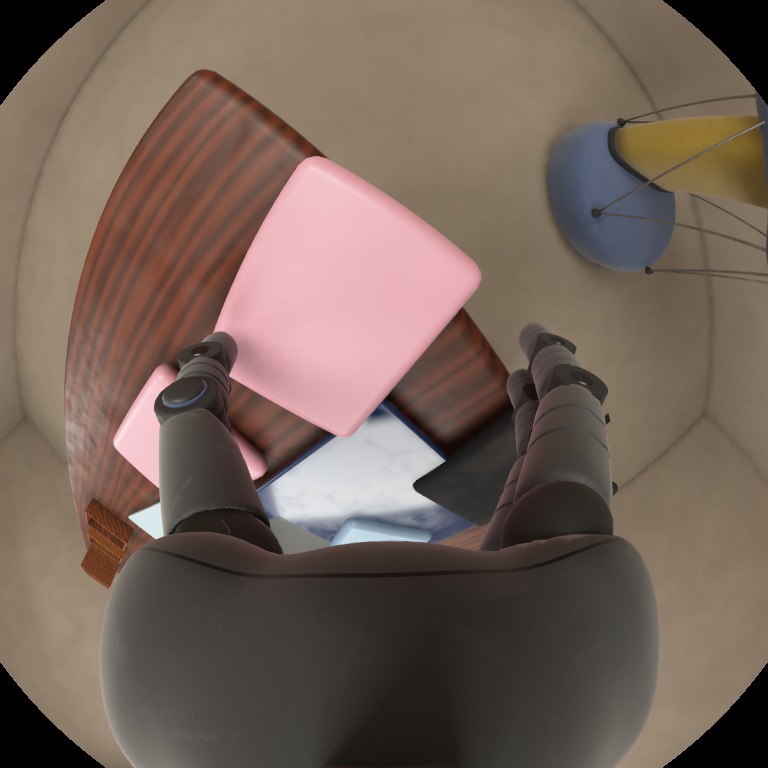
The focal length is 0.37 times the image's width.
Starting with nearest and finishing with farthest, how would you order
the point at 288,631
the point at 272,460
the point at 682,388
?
1. the point at 288,631
2. the point at 272,460
3. the point at 682,388

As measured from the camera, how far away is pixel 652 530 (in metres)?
1.198

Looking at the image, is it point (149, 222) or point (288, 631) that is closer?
point (288, 631)

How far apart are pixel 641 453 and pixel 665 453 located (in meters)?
0.388

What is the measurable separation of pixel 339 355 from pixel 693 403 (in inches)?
100.91

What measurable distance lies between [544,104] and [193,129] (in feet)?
3.617

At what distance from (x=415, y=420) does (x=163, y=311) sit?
0.228 metres

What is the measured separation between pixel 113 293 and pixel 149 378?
0.087m

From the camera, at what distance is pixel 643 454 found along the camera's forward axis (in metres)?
1.439

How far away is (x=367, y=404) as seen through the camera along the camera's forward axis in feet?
0.641

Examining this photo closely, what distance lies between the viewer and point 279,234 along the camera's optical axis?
135 mm

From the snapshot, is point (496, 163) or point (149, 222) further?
point (496, 163)

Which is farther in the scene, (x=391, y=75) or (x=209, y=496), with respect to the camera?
(x=391, y=75)

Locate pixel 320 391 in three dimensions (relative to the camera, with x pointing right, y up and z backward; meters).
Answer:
(-0.043, -0.005, -0.189)

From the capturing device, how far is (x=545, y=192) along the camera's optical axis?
0.701 meters

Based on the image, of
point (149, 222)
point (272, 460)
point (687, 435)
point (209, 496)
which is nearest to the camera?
point (209, 496)

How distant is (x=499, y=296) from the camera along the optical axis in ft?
2.970

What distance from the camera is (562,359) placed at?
101mm

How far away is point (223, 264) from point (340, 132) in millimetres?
814

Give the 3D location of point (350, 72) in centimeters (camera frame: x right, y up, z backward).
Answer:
(-10.3, 95.8, -49.5)

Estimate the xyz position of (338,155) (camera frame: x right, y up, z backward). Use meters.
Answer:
(-0.137, 0.687, -0.660)

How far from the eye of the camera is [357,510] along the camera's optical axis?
0.919ft

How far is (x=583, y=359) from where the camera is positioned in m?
1.036
